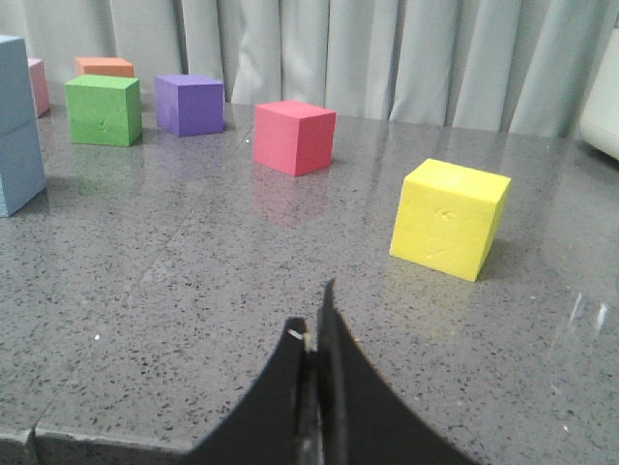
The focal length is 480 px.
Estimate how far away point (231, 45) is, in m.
0.74
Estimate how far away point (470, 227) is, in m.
0.31
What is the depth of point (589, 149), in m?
0.70
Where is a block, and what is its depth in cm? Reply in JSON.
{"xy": [452, 203], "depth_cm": 31.3}
